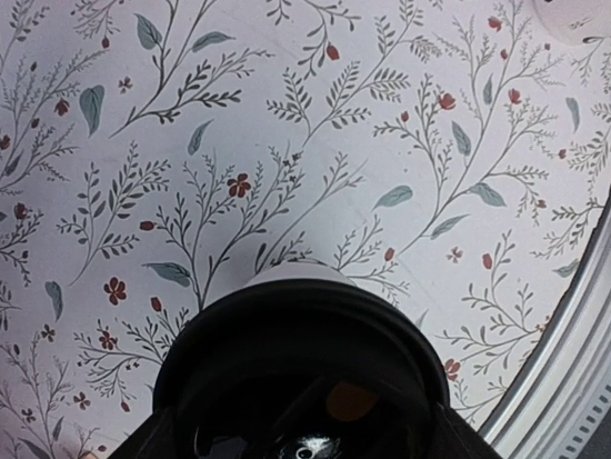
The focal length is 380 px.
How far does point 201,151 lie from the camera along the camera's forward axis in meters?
0.22

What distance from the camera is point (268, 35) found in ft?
0.71

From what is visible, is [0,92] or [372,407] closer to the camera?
[372,407]

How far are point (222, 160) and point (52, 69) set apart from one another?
5.77 inches

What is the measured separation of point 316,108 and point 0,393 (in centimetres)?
32.6

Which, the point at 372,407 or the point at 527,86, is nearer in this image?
the point at 372,407

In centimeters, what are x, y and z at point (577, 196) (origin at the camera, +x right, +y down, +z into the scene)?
(20.5, -2.6, 23.5)

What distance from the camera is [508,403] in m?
0.24

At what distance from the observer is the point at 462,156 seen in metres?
0.23

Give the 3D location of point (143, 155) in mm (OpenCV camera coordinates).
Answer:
(-100, -46, 217)

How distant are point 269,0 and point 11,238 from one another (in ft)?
0.79

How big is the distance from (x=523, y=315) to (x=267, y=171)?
0.668 ft

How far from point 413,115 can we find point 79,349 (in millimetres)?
272

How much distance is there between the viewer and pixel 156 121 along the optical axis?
0.22 meters

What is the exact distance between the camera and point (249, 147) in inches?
8.68

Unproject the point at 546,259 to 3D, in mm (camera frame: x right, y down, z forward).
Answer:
(174, 21, 236)

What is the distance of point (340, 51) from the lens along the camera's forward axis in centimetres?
22.0

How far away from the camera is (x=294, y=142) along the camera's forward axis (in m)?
0.22

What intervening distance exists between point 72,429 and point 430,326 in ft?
0.90

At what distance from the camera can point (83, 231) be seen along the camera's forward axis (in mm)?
216
